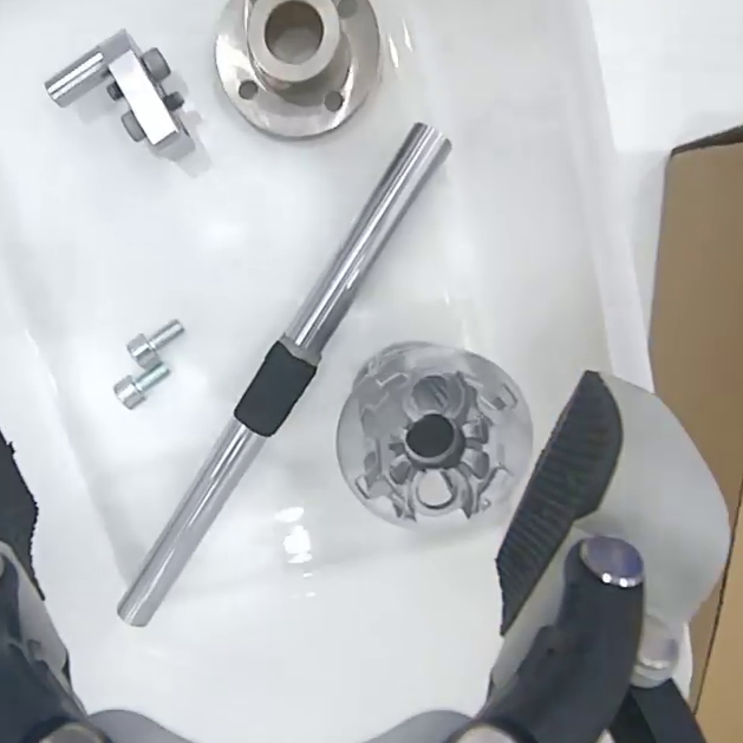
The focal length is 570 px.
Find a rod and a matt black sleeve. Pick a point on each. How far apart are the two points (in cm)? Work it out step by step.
Rod: pixel (350, 252), depth ≈ 21.7 cm
Matt black sleeve: pixel (275, 383), depth ≈ 21.9 cm
Difference across the image ≈ 5.8 cm
Depth difference = 21.9 − 21.7 = 0.2 cm
Distance = √(difference across the image² + depth difference²) = √(5.8² + 0.2²) = 5.8 cm
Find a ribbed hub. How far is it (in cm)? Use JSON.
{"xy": [382, 427], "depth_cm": 18.4}
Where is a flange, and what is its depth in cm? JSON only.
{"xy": [256, 84], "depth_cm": 20.1}
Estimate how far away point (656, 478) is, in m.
0.082
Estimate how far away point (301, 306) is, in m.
0.224
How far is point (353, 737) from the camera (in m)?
0.262
